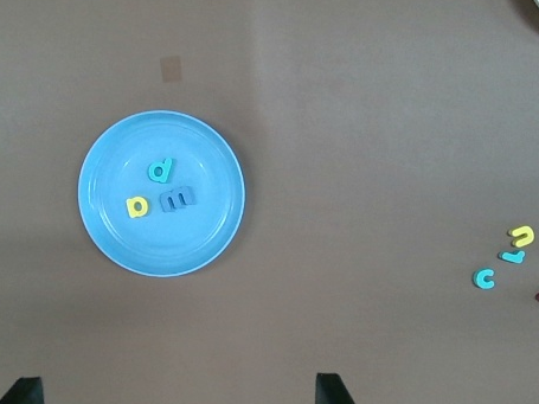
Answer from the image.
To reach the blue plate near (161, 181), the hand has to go left.
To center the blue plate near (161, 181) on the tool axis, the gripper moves 5.0cm to the left and 6.2cm up.
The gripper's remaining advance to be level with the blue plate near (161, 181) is 40.0cm.
